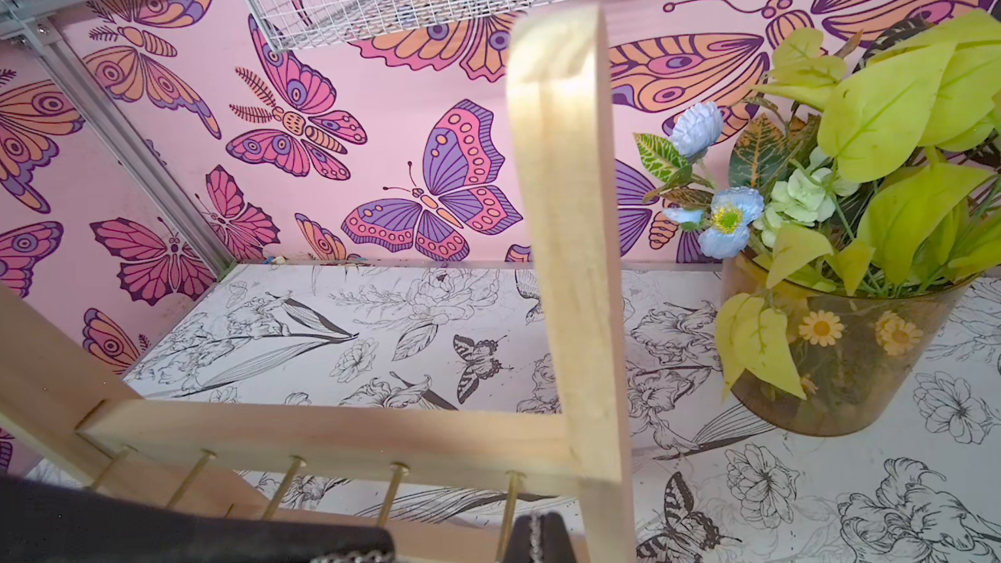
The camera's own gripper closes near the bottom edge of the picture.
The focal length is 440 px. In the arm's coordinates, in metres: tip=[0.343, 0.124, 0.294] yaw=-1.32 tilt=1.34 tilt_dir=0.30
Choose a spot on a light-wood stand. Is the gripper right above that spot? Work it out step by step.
Light-wood stand: pixel (157, 451)
Where the gripper would land: below the image
Offset right in the image ≈ -0.155 m
Offset up in the image ≈ 0.051 m
Image right, in the arm's axes = (cos(yaw), sin(yaw)) = (cos(-1.32), sin(-1.32)) = (0.248, -0.969)
Image up, in the arm's axes = (-sin(yaw), cos(yaw)) = (0.969, 0.248)
Move = offset right × image right + offset up × image up = -0.155 × (0.248, -0.969) + 0.051 × (0.969, 0.248) = (0.011, 0.163) m
New position = tip + move = (0.343, 0.124) + (0.011, 0.163) = (0.354, 0.287) m
Distance to move = √(0.011² + 0.163²) = 0.163 m
Lined up (within 0.02 m)? 0.163 ≥ 0.02, so no
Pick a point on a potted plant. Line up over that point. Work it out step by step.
Potted plant: pixel (941, 187)
Where the gripper would land: below the image
Offset right in the image ≈ 0.225 m
Offset up in the image ≈ 0.195 m
Image right, in the arm's axes = (cos(yaw), sin(yaw)) = (cos(-1.32), sin(-1.32)) = (0.248, -0.969)
Image up, in the arm's axes = (-sin(yaw), cos(yaw)) = (0.969, 0.248)
Move = offset right × image right + offset up × image up = 0.225 × (0.248, -0.969) + 0.195 × (0.969, 0.248) = (0.245, -0.170) m
New position = tip + move = (0.343, 0.124) + (0.245, -0.170) = (0.588, -0.046) m
Distance to move = √(0.245² + (-0.170)²) = 0.298 m
Lined up before the move (within 0.02 m)? 0.298 ≥ 0.02, so no
